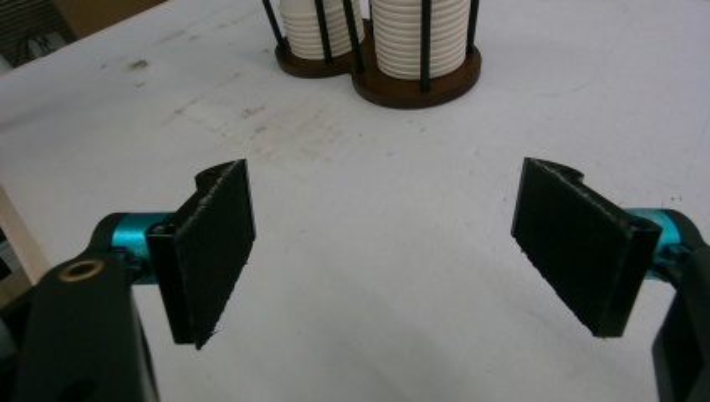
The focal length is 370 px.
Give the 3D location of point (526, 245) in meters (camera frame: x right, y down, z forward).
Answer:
(0.050, 0.013, 0.106)

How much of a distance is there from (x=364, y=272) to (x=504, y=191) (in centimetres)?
9.4

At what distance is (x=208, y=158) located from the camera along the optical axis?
27.5 centimetres

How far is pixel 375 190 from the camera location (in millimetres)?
225

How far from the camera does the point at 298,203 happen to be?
228 mm

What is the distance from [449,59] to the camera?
0.272 meters

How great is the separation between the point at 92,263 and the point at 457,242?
16.1 cm

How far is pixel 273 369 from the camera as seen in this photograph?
16.1 cm

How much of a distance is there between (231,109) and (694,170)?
323mm

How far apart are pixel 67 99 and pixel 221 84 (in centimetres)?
17.9

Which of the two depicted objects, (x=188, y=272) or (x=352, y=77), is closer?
(x=188, y=272)

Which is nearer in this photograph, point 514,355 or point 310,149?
point 514,355

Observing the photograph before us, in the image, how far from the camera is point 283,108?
1.002 feet

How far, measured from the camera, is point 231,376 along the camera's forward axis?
16.2cm

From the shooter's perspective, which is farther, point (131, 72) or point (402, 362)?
point (131, 72)

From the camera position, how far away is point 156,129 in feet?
1.031

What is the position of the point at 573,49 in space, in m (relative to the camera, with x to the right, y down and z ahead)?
(0.181, -0.125, 0.298)

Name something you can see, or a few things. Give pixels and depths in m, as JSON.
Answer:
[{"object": "holder", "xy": [391, 82], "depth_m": 0.285}]
